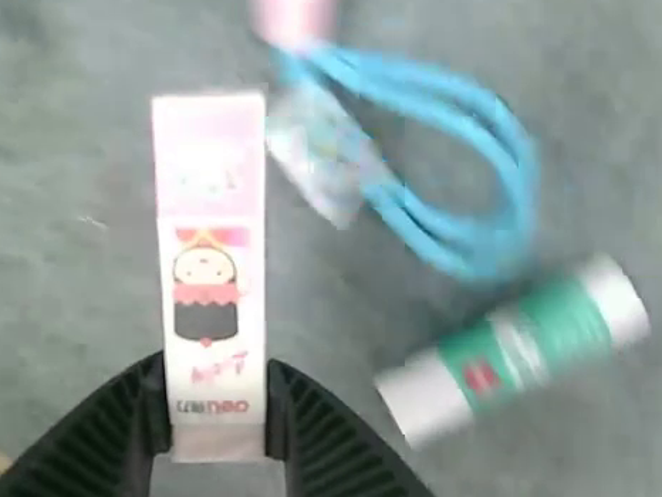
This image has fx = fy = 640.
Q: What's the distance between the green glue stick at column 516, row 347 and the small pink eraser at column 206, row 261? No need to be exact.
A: about 12 cm
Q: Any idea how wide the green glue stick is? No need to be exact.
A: about 3 cm
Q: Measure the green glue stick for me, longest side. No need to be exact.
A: about 8 cm
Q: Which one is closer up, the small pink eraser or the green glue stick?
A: the small pink eraser
